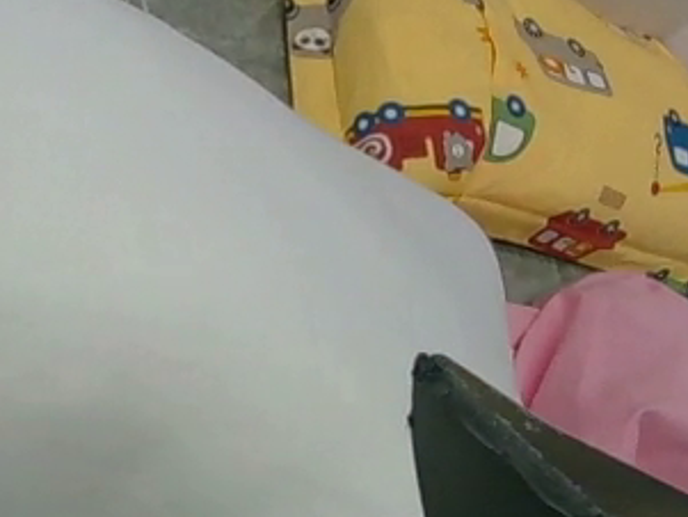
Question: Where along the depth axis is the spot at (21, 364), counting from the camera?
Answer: Around 23.4 centimetres.

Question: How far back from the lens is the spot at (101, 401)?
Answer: Roughly 24.5 centimetres from the viewpoint.

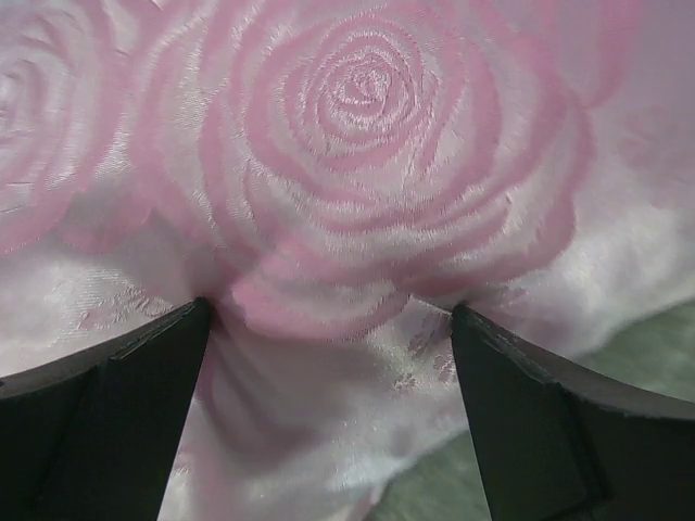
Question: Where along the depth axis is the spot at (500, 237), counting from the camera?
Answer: Around 14.1 centimetres.

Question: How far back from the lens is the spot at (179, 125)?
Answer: Roughly 15.0 centimetres from the viewpoint.

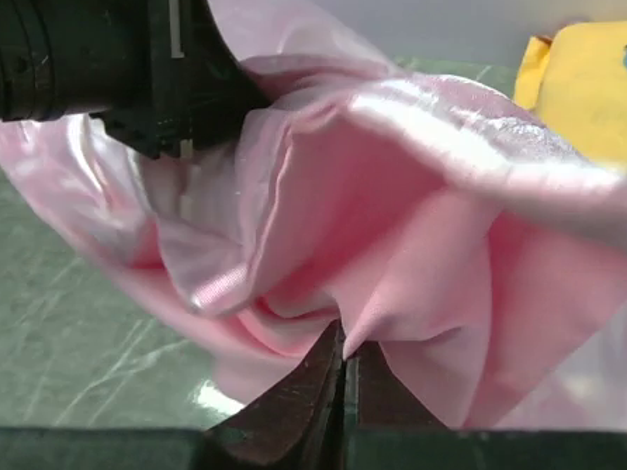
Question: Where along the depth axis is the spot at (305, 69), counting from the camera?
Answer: Around 32.3 centimetres.

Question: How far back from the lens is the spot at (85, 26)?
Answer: Roughly 23.9 centimetres from the viewpoint.

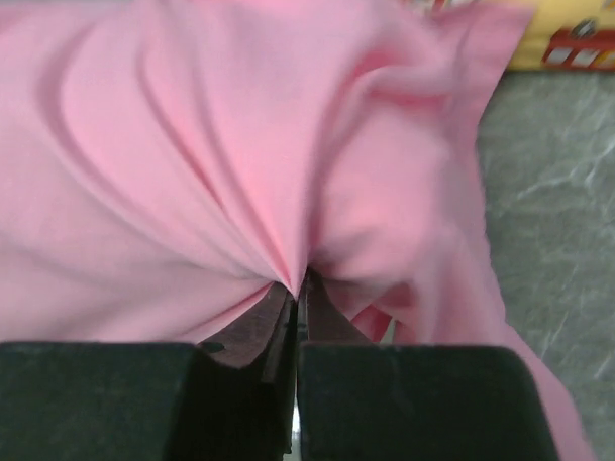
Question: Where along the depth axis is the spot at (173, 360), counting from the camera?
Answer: Around 3.4 centimetres.

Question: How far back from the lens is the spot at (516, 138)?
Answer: Roughly 39.7 centimetres from the viewpoint.

